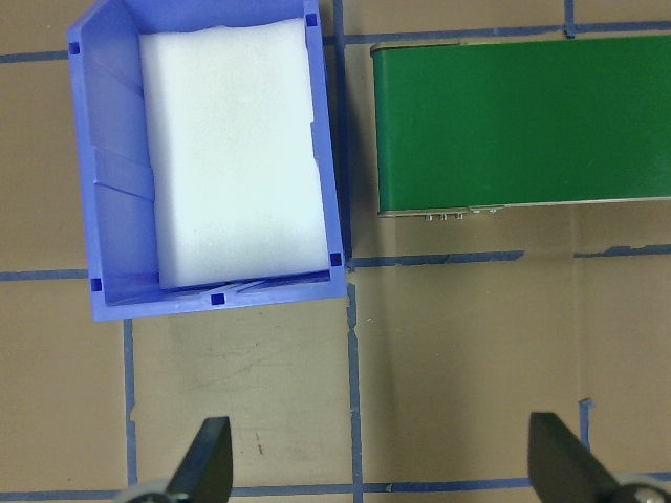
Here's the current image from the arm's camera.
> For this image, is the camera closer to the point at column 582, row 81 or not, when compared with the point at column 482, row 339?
yes
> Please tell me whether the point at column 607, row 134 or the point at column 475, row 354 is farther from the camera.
the point at column 475, row 354
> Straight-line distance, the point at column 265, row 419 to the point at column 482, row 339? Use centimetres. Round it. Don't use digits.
twenty-four centimetres
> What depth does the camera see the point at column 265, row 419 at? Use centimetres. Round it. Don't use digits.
fifty-two centimetres
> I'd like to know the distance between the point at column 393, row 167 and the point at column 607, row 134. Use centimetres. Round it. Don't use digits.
nineteen centimetres
